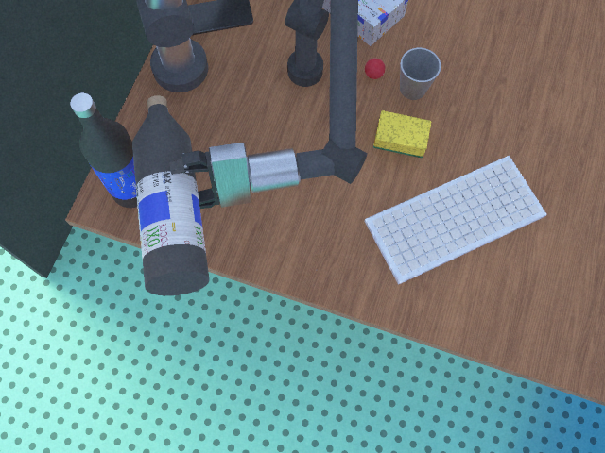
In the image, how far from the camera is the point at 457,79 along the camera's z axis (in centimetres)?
126.3

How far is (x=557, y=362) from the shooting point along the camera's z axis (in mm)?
1078

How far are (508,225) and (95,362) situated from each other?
122.1 centimetres

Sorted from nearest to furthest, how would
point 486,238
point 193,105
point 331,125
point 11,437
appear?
point 331,125 < point 486,238 < point 193,105 < point 11,437

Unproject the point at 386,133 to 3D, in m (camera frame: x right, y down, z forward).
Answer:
(0.153, -0.170, 1.177)

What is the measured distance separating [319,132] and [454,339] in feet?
1.480

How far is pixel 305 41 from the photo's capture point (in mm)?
1137

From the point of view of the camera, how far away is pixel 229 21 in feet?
4.238

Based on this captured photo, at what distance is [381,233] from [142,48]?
1239 millimetres

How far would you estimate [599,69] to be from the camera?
127.6cm

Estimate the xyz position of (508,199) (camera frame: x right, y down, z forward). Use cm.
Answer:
(37.0, -4.8, 115.9)

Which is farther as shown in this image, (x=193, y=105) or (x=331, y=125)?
(x=193, y=105)

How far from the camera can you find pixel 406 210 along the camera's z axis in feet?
3.769

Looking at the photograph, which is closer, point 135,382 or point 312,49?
point 312,49

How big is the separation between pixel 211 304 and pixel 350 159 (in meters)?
1.036

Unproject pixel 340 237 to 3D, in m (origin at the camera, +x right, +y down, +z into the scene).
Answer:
(0.068, 0.019, 1.148)

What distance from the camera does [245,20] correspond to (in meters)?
1.293

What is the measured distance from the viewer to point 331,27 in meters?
0.944

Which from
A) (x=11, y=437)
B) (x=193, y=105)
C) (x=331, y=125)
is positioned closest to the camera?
(x=331, y=125)

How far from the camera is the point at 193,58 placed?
3.988ft

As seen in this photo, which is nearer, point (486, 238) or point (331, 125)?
point (331, 125)

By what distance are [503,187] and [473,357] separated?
0.315 meters

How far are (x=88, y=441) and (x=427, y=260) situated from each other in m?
1.137
